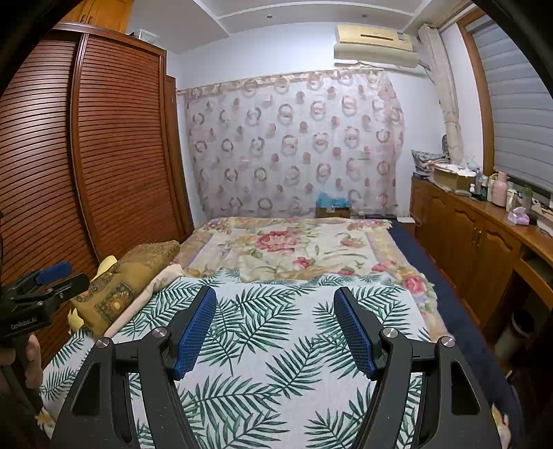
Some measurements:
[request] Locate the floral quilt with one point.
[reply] (x=287, y=245)
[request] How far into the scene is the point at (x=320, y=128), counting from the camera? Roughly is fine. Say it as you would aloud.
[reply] One hundred eighty centimetres.
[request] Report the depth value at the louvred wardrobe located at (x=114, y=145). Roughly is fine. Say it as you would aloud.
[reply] Seventy-five centimetres.
